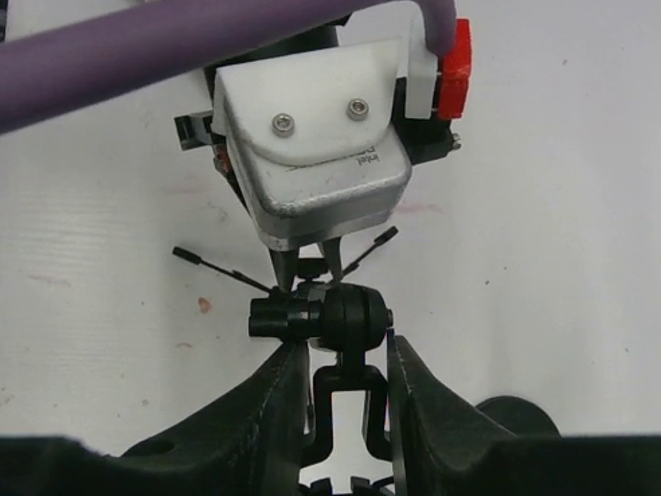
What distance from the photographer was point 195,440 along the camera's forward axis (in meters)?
0.078

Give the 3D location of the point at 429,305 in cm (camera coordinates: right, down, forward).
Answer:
(8.9, 5.2, 46.8)

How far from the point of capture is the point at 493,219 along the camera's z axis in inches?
19.41

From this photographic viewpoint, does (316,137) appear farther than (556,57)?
No

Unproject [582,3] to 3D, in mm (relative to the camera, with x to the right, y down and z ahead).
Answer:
(268, -260, 552)

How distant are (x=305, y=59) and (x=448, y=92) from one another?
0.038 metres

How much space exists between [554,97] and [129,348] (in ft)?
1.510

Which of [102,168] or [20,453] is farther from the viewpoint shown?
[102,168]

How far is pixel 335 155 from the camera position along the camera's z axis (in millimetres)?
130

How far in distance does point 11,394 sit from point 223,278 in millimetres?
173

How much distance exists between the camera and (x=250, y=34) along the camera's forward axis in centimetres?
7.6

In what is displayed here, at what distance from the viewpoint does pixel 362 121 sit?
13.3 centimetres

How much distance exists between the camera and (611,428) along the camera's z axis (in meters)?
0.484

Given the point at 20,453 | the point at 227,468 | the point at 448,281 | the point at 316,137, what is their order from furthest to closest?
the point at 448,281 → the point at 316,137 → the point at 227,468 → the point at 20,453

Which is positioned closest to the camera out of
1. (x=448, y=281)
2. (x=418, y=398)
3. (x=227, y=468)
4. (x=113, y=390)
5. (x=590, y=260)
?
(x=227, y=468)

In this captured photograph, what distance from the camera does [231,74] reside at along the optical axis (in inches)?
5.23

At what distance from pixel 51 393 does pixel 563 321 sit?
444 mm

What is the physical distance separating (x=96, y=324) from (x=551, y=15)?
20.59 inches

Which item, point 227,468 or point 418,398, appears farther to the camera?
point 418,398

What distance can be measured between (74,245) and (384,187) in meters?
0.358

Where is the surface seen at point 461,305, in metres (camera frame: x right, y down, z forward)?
(0.120, 0.053, 0.473)

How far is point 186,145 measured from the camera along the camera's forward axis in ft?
0.839

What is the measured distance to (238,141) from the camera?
0.132 metres
